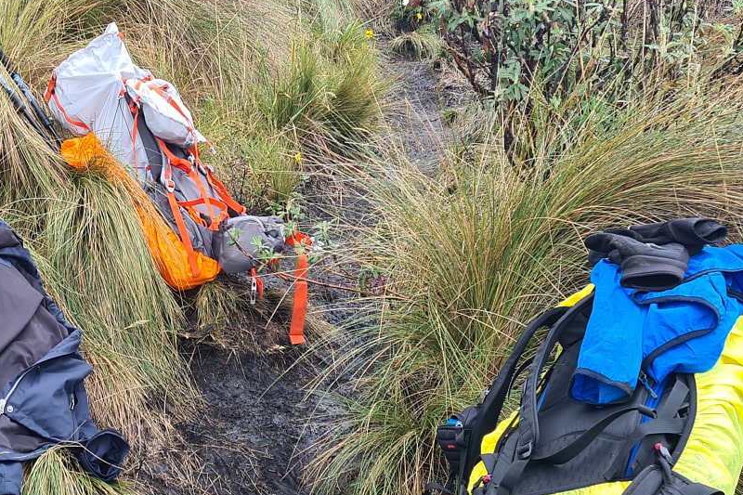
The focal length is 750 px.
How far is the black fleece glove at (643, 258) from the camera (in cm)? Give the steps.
Opposite edges: (585, 243), (689, 262)
Actual size ~ 33.2 cm
Size in pixels = sqrt((689 - 585)**2 + (262 - 243)**2) = 106 px
Depth = focal length * actual size / size in pixels = 750 * 33.2 / 106 = 234.9 cm
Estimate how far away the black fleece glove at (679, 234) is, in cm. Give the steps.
Opposite edges: (629, 235), (726, 235)
Actual size ~ 32.1 cm
Size in pixels = 726 - 629 = 97 px
Depth = focal length * actual size / size in pixels = 750 * 32.1 / 97 = 248.2 cm
